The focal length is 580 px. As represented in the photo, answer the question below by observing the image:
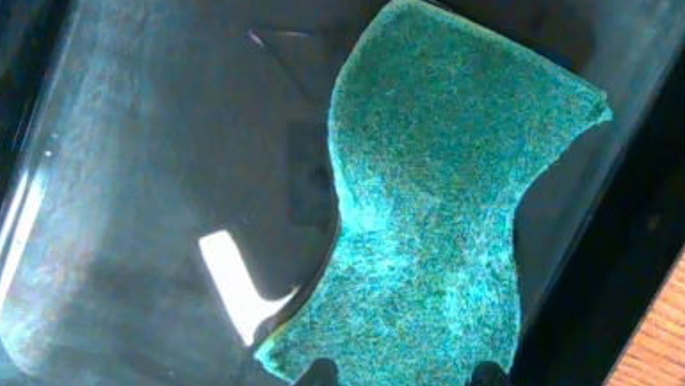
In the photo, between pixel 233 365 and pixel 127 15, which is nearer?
pixel 127 15

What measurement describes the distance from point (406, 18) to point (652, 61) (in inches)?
3.18

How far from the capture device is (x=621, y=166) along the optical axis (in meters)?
0.178

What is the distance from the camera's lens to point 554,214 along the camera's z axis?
0.183m

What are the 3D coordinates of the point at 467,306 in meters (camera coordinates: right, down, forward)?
(0.037, 0.033, 0.167)

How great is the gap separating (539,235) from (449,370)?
0.176 feet

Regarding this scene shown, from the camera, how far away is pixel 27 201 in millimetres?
189

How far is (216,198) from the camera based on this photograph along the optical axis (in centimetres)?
18.7

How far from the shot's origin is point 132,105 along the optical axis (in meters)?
0.181

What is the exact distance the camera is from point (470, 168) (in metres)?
0.161

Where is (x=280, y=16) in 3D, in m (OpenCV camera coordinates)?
(-0.018, -0.052, 0.173)

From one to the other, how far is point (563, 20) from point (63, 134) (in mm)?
156

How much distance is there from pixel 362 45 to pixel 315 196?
0.168 feet

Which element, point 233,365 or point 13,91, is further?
point 233,365

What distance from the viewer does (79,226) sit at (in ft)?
0.627

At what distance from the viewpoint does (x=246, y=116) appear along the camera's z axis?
0.181 m

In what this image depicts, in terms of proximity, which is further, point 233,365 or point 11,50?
point 233,365

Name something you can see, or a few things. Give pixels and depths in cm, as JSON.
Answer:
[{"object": "green sponge", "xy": [427, 205], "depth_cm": 16.4}, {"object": "rectangular tray", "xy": [98, 134], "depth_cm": 18.4}]
